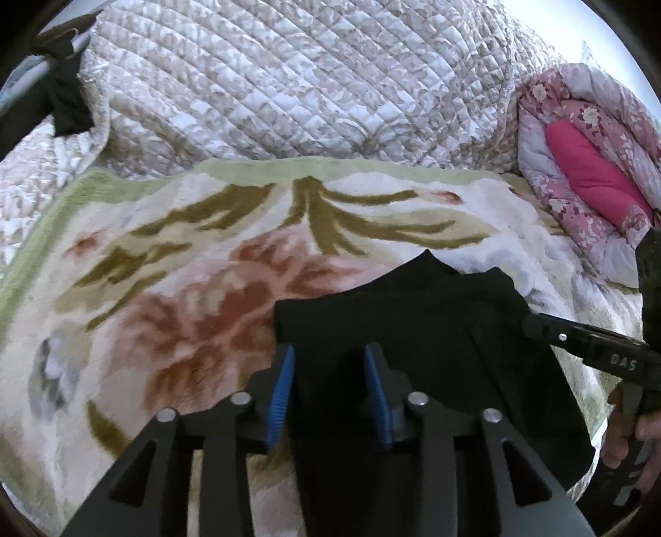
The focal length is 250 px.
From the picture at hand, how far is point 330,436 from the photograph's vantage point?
0.114 m

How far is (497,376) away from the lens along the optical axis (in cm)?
12.6

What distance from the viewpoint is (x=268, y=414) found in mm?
71

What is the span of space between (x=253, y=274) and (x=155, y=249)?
104 mm

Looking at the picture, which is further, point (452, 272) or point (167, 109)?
point (167, 109)

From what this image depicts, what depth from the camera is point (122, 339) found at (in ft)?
0.476

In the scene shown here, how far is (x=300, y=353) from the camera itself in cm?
13.6

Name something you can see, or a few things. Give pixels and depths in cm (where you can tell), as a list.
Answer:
- pink floral comforter (578, 174)
- black pants (413, 322): 15.1 cm
- quilted beige bedspread (289, 83): 30.4 cm
- floral fleece blanket (165, 269): 19.8 cm

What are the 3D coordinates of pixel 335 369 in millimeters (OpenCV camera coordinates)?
(5, 46, 130)

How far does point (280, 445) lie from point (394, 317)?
10.3cm

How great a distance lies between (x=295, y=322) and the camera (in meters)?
0.152

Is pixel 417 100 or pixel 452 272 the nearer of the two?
pixel 452 272

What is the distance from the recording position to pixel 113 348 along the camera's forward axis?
0.137m

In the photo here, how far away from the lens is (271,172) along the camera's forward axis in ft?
1.061

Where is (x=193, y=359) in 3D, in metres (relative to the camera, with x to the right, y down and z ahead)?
(-0.098, 0.057, 0.162)

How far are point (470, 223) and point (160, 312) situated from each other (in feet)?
1.117

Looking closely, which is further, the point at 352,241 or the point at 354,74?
the point at 354,74

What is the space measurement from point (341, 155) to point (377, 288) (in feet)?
0.954
